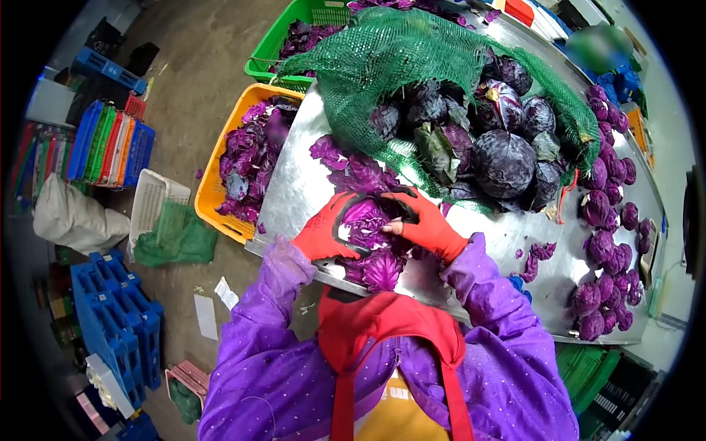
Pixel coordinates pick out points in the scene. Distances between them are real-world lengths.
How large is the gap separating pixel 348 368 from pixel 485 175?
16.36 inches

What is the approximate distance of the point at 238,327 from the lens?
0.278 m

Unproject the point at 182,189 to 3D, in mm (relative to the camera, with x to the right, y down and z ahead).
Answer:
(-1133, -216, 1153)

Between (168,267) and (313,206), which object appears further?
(168,267)

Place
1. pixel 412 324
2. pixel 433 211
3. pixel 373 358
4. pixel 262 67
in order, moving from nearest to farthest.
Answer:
pixel 373 358 < pixel 412 324 < pixel 433 211 < pixel 262 67

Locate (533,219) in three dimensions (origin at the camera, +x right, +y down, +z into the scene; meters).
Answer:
(0.488, -0.008, 0.480)

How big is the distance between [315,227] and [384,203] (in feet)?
0.459

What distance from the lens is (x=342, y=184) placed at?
1.561 ft

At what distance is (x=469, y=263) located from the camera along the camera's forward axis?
31.3cm

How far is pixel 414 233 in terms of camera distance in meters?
0.358

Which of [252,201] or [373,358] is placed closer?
[373,358]

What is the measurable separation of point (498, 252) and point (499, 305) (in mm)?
265

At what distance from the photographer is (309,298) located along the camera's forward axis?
125.0cm

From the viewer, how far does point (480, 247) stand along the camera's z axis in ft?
1.053

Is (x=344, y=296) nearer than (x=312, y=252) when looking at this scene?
No

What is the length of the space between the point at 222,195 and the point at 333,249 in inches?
28.87

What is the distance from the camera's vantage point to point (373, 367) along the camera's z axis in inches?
8.44

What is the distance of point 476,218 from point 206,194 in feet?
3.098

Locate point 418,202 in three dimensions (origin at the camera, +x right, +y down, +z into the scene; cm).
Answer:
(10.5, -3.2, 36.7)

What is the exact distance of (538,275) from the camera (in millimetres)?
486

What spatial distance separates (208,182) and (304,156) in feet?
1.702

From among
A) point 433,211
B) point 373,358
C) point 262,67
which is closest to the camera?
point 373,358

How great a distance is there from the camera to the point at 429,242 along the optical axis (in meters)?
0.352
